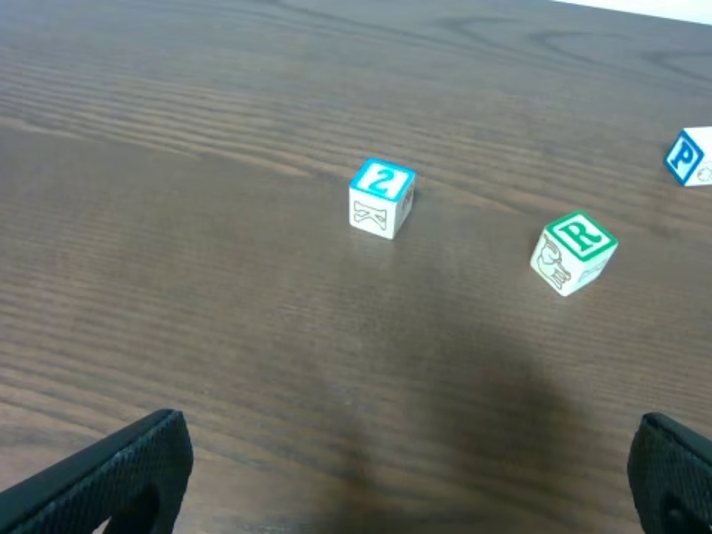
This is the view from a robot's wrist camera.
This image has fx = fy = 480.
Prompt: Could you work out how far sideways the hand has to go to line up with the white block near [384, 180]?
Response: Roughly 0.012m to the left.

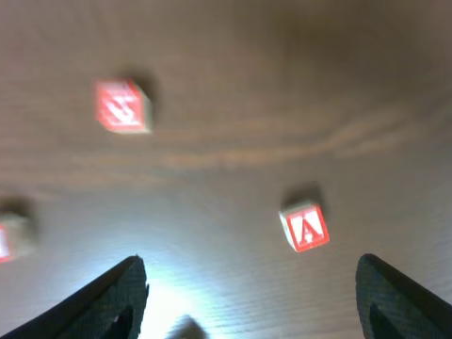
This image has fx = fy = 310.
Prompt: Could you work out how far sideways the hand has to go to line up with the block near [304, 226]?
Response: Roughly 0.046m to the right.

